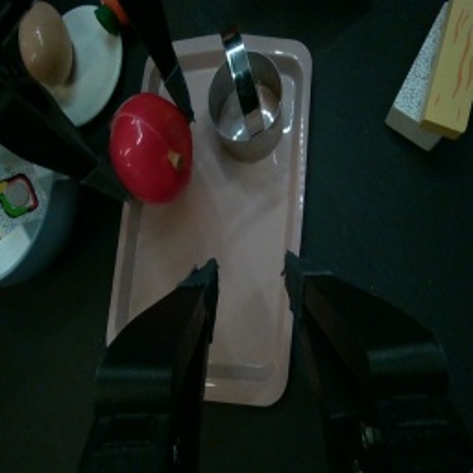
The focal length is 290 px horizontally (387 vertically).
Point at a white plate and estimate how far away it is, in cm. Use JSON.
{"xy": [244, 217], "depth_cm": 24.4}
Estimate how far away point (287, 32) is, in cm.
26.2
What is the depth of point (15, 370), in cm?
28.0
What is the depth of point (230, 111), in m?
0.254
